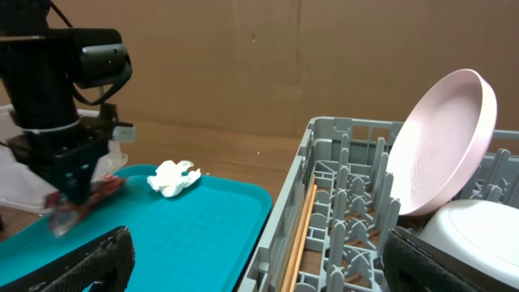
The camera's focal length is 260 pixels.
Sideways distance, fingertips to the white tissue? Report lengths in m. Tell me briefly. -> It's 0.143 m left.
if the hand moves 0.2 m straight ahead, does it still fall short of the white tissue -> Yep.
